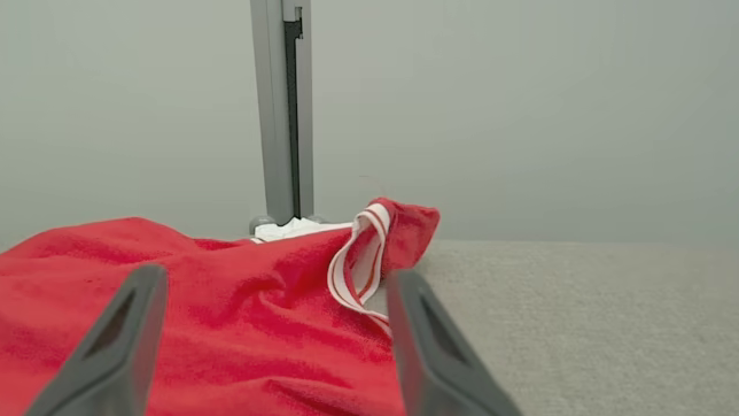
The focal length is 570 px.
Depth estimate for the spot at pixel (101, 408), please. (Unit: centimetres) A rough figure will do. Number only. 7
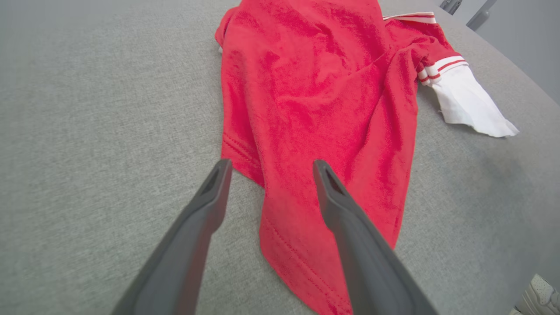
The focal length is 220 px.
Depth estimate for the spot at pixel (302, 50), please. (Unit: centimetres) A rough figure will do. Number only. 23
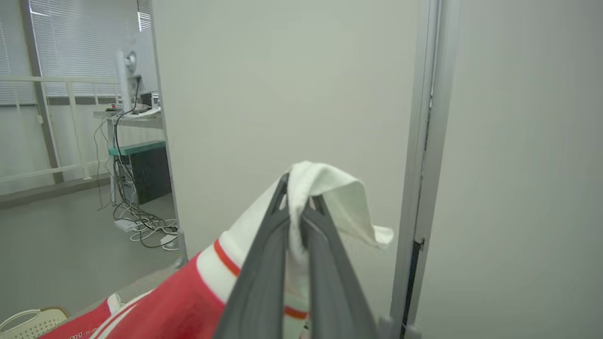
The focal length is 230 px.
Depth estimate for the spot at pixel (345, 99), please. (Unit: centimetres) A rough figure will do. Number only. 59
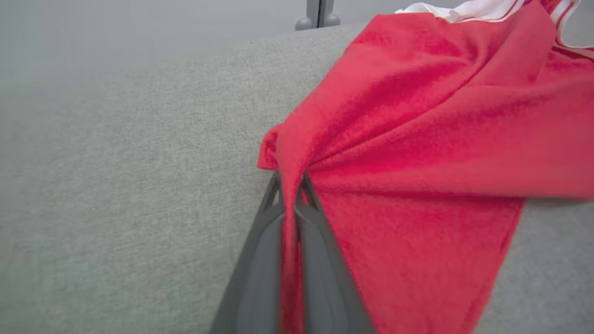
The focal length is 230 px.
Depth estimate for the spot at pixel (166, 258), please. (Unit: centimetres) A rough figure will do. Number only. 12
